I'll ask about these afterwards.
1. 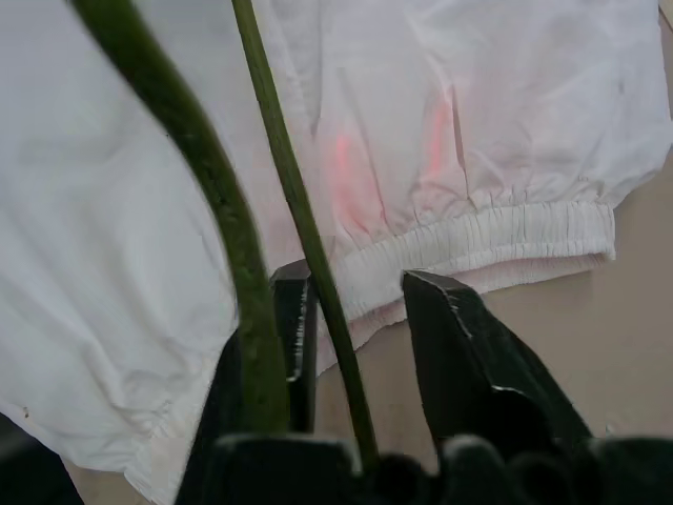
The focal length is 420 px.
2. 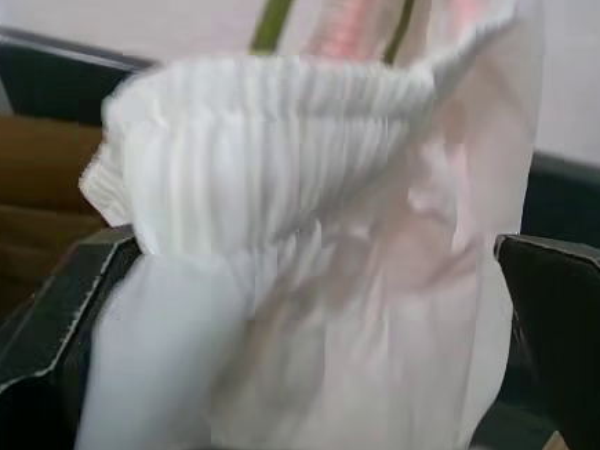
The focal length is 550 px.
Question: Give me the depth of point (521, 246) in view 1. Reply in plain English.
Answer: Point (521, 246) in view 1 appears at a camera distance of 155 mm.

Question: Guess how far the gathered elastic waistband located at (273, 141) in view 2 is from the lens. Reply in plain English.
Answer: Relative to the camera, the gathered elastic waistband located at (273, 141) in view 2 sits at a depth of 69 mm.

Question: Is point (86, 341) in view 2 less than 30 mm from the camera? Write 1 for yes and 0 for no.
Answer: 0

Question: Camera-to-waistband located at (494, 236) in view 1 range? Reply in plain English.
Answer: Along the camera's viewing axis, the waistband located at (494, 236) in view 1 is 154 mm out.

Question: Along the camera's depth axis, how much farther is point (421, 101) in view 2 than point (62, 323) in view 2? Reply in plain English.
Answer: With point (62, 323) in view 2 set to zero depth, point (421, 101) in view 2 sits at 29 mm.

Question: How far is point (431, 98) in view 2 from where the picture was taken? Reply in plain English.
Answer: The distance from the camera to point (431, 98) in view 2 is 95 mm.

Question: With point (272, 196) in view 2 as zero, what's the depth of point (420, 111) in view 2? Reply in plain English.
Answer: Relative to the camera, point (420, 111) in view 2 is deeper than point (272, 196) in view 2 by 22 mm.

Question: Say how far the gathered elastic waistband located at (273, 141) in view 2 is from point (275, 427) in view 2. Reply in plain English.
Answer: The gathered elastic waistband located at (273, 141) in view 2 and point (275, 427) in view 2 sit about 45 mm from each other.

